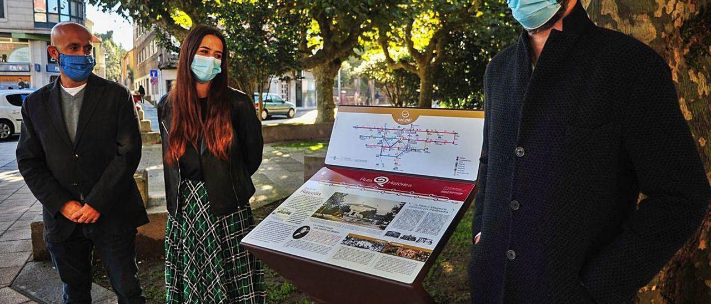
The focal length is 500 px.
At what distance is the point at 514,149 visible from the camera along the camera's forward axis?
5.32 feet

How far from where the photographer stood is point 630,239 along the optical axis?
1422mm

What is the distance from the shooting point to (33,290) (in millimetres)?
3945

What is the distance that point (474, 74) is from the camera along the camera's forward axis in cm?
1627

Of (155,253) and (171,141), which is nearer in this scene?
(171,141)

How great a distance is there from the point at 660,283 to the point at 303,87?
46007mm

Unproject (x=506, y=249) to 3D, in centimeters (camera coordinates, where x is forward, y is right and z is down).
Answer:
(164, 50, 32)

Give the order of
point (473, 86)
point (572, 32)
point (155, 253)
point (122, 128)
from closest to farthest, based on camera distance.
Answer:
point (572, 32) < point (122, 128) < point (155, 253) < point (473, 86)

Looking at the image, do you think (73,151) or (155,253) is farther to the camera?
(155,253)

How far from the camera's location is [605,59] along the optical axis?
1.47m

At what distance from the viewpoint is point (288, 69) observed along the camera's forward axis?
43.4 feet

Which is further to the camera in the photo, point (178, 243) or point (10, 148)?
point (10, 148)

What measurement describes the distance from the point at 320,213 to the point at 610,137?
4.14 feet

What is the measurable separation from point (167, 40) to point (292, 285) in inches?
435

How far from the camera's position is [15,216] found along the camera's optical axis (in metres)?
6.11

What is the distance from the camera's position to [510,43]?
1159 cm

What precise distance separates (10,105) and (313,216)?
615 inches

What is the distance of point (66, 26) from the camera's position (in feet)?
10.0

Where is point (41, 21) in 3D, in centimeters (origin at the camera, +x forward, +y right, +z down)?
(3203, -2014, -839)

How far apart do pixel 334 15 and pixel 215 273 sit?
9966 millimetres

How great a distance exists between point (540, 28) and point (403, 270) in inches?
38.2

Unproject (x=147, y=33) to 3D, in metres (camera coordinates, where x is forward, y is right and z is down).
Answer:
(51.53, -21.46, -12.23)

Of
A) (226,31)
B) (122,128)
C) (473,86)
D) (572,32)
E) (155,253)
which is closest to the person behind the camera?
(572,32)
